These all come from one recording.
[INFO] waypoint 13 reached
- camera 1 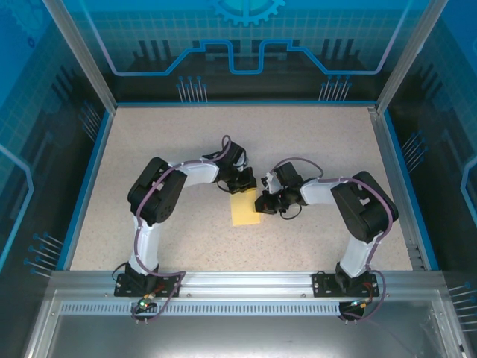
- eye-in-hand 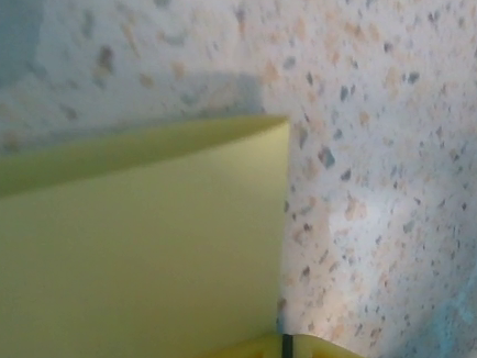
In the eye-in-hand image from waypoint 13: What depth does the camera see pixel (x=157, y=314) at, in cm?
7
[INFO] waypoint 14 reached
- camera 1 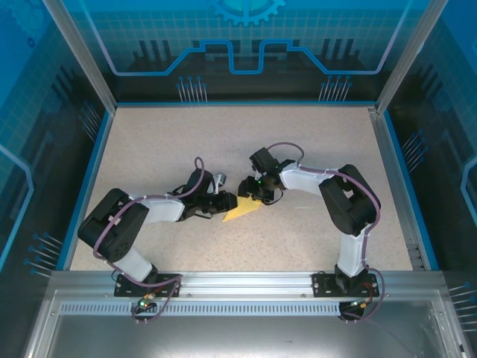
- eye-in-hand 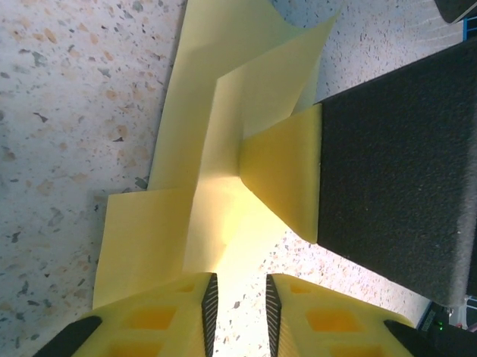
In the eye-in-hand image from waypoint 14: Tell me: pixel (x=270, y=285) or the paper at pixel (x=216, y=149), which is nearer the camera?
pixel (x=270, y=285)
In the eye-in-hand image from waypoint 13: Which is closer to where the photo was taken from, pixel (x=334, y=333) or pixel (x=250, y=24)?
pixel (x=250, y=24)
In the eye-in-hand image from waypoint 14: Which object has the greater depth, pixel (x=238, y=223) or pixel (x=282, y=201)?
pixel (x=238, y=223)
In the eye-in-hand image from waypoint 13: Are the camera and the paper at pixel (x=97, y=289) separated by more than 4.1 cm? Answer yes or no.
yes
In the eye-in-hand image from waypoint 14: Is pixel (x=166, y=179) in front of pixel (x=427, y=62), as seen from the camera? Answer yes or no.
no
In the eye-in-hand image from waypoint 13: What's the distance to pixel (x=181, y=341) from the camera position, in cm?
7
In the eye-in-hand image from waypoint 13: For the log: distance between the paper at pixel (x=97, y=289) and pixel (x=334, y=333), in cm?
7
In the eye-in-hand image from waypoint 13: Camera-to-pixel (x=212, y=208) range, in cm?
7
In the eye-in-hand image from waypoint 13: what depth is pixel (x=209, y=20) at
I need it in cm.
6
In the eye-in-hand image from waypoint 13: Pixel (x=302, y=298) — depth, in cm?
9
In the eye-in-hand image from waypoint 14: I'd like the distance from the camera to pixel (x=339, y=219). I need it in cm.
7
